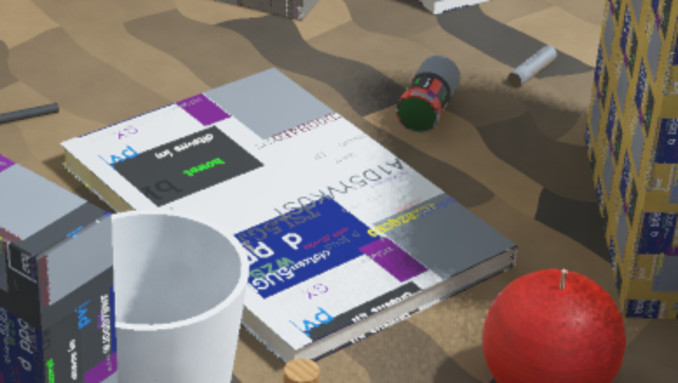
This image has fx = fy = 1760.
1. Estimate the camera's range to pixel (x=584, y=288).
83.0 cm
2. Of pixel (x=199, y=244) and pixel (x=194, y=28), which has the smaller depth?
pixel (x=199, y=244)
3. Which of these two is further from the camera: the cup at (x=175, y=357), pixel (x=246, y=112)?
pixel (x=246, y=112)
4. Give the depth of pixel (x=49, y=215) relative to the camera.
66.6 cm
